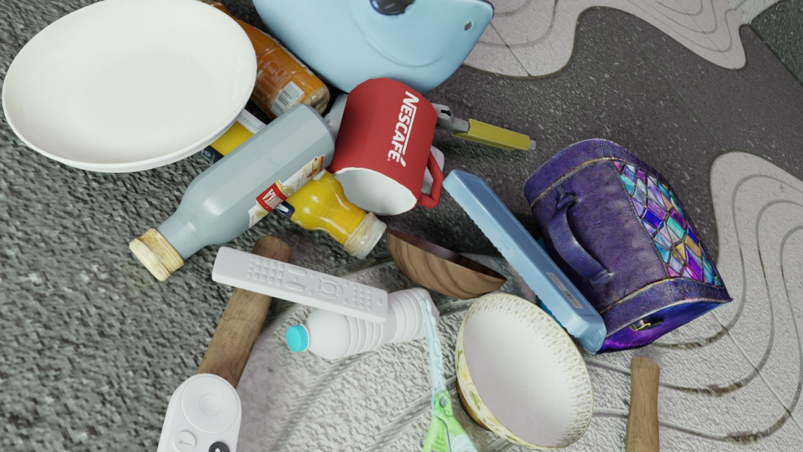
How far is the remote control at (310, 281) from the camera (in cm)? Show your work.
Edge pixels: (214, 262), (388, 309)
Real size parallel to the image plane ≈ 13.3 cm
Size in the image = √((388 − 214)² + (309 − 262)²) = 180 px
Focal length ≈ 680 px
Depth = focal length × real size ÷ size in the image = 680 × 13.3 ÷ 180 = 50.2 cm
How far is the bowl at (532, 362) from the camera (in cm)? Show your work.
Edge pixels: (524, 299), (524, 446)
Real size parallel to the image plane ≈ 12.9 cm
Size in the image = 446 − 299 = 147 px
Depth = focal length × real size ÷ size in the image = 680 × 12.9 ÷ 147 = 59.7 cm
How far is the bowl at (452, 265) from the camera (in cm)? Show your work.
Edge pixels: (385, 233), (506, 281)
Real size parallel to the image plane ≈ 11.9 cm
Size in the image = √((506 − 385)² + (281 − 233)²) = 130 px
Depth = focal length × real size ÷ size in the image = 680 × 11.9 ÷ 130 = 62.2 cm
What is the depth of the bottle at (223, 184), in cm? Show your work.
Edge pixels: (141, 263), (326, 125)
Real size parallel to the image plane ≈ 17.1 cm
Size in the image = √((326 − 141)² + (263 − 125)²) = 231 px
Depth = focal length × real size ÷ size in the image = 680 × 17.1 ÷ 231 = 50.3 cm
